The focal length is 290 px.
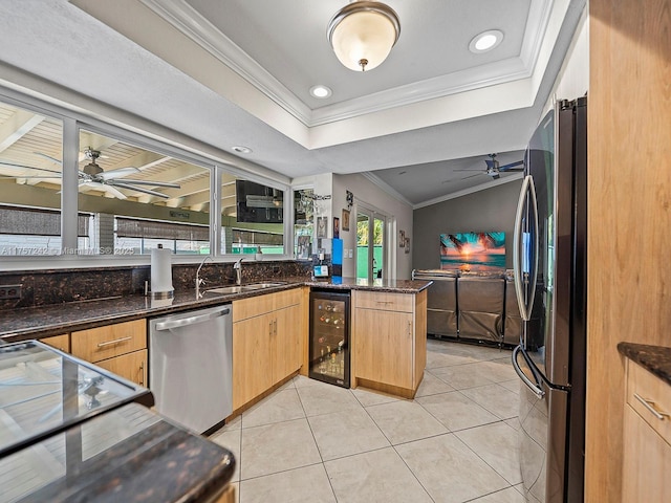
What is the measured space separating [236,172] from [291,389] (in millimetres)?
2272

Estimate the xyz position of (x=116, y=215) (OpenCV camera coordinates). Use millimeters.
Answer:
(-1622, -268, 2168)

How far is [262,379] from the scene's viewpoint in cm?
238

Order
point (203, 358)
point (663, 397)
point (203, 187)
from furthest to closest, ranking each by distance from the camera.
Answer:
point (203, 187), point (203, 358), point (663, 397)

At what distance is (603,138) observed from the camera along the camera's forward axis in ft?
3.56

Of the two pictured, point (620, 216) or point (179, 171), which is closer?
point (620, 216)

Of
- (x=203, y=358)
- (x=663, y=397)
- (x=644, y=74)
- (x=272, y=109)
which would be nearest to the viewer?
(x=663, y=397)

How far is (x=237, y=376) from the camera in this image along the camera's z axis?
2148 millimetres

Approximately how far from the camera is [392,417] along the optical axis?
7.21 feet

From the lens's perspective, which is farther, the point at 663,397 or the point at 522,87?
the point at 522,87

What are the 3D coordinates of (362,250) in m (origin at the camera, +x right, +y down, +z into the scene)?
(0.48, -0.01, 5.23)

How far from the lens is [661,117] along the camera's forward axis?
1013mm

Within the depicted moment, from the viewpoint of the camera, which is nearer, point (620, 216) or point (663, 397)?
point (663, 397)

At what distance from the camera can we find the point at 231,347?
210cm

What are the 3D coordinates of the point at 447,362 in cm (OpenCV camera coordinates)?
(125, 124, 328)

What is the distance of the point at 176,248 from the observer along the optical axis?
2.58 m

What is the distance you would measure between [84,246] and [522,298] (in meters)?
2.71

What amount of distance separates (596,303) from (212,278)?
2730 mm

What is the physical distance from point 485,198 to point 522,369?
6873 mm

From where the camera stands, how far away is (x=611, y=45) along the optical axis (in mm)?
1077

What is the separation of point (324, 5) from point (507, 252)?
701 centimetres

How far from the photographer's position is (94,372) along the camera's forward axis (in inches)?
30.7

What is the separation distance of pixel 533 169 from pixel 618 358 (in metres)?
0.92
